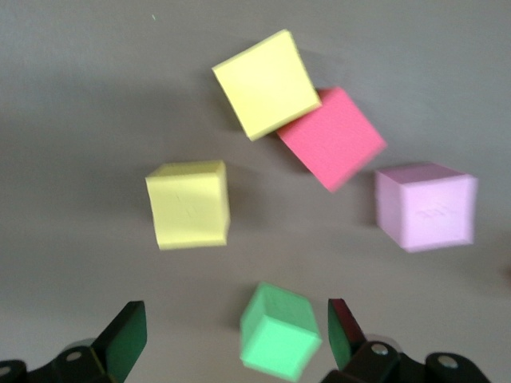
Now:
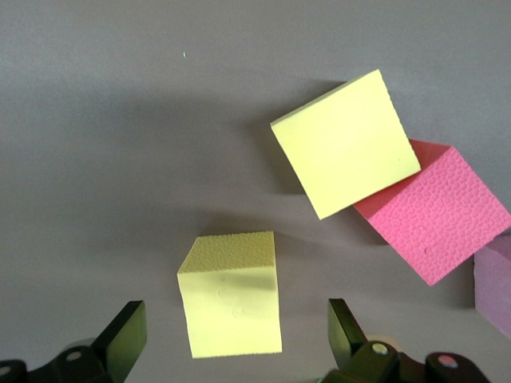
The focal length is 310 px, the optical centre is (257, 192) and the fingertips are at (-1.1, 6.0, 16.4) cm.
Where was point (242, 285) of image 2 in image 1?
[194, 189]
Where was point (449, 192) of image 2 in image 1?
[341, 122]
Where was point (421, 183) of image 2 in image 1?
[322, 115]
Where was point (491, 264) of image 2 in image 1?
[382, 184]
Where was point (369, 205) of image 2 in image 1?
[287, 132]
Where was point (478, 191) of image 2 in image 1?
[359, 121]
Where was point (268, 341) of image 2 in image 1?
[214, 233]
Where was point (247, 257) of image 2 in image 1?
[198, 169]
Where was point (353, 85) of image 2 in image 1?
[271, 41]
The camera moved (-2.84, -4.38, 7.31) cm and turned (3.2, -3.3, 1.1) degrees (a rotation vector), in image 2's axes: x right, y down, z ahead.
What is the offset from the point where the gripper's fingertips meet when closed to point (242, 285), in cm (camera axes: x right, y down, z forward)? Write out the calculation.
Match in image 1: (194, 189)
Lens distortion: small
Without the rotation = (194, 189) rotated by (-3.2, 3.3, -1.1) degrees = (212, 207)
Disparity in y = 207 - 285 = -78 px
Pixels from centre = 207 - 192 = 15 px
Depth = (focal length * move down - pixels from centre * move ahead) / disparity = (310 * (-4.38) - 15 * 7.31) / (-78) = (-1357.8 - 109.65) / (-78) = -1467.45 / (-78) = 18.8 cm
Right of the camera = (x - centre x) * depth / focal length = (242 - 257) * 18.8 / 310 = -0.9 cm
Down from the camera = (y - centre y) * depth / focal length = (285 - 192) * 18.8 / 310 = 5.6 cm
Offset = (right, down, depth) - fingertips = (-0.9, 5.6, 18.8) - (-1.1, 6.0, 16.4) = (0.2, -0.4, 2.4) cm
Between the fingers? no
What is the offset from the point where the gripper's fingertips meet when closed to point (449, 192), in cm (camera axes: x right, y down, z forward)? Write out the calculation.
Match in image 1: (341, 122)
Lens distortion: small
Without the rotation = (341, 122) rotated by (-3.2, 3.3, -1.1) degrees = (358, 137)
Disparity in x = 358 - 449 = -91 px
Pixels from centre = 358 - 257 = 101 px
Depth = (focal length * move right - pixels from centre * move ahead) / disparity = (310 * (-2.84) - 101 * 7.31) / (-91) = (-880.4 - 738.31) / (-91) = -1618.71 / (-91) = 17.8 cm
Right of the camera ~ 11.2 cm
Down from the camera ~ 0.0 cm
Offset = (right, down, depth) - fingertips = (11.2, 0.0, 17.8) - (-1.1, 6.0, 16.4) = (12.3, -6.0, 1.4) cm
Between the fingers? no
